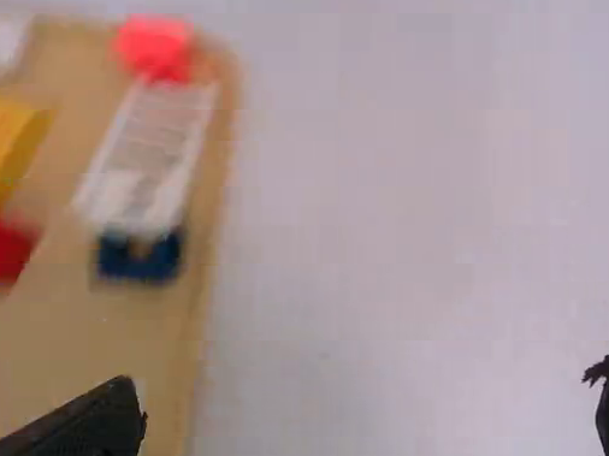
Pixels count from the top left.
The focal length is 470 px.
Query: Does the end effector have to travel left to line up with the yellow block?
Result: yes
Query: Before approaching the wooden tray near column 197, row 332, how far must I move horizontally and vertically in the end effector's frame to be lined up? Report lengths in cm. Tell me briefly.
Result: Go 8.8 centimeters to the left and 8.2 centimeters down.
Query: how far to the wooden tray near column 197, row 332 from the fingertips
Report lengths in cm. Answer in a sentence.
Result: The separation between the fingertips and the wooden tray measures 17.3 centimeters.
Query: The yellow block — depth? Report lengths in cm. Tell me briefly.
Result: The camera depth at the yellow block is 23.3 centimeters.
